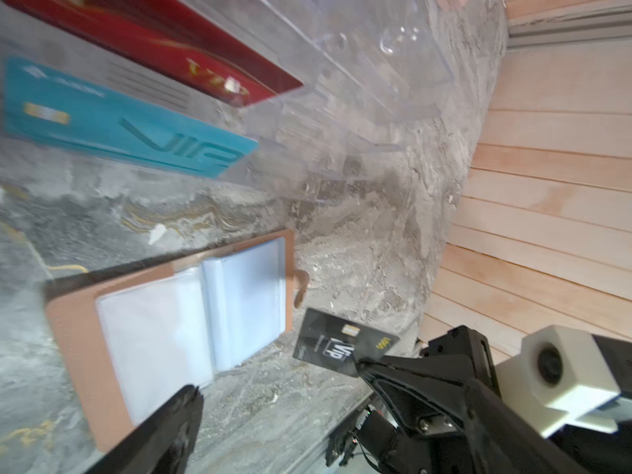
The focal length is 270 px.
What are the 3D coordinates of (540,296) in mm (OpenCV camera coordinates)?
(501, 125, 561)

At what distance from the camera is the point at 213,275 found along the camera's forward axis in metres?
0.188

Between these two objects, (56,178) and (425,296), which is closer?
(56,178)

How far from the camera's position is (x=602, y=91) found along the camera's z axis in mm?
478

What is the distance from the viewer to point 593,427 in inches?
4.47

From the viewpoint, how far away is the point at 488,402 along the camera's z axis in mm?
75

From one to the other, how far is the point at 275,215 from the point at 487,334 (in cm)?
66.6

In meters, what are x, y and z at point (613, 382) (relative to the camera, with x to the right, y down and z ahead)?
(0.135, 0.062, 0.111)

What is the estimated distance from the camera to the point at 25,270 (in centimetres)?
13.0

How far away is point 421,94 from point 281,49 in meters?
0.224

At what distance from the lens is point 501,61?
1.711 feet

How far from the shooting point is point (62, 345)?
5.80 inches

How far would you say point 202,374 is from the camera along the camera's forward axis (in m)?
0.213

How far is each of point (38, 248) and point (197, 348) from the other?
4.27 inches

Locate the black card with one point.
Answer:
(339, 347)

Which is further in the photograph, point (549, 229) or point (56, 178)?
point (549, 229)

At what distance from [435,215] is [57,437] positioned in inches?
20.92

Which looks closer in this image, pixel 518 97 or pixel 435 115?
pixel 435 115
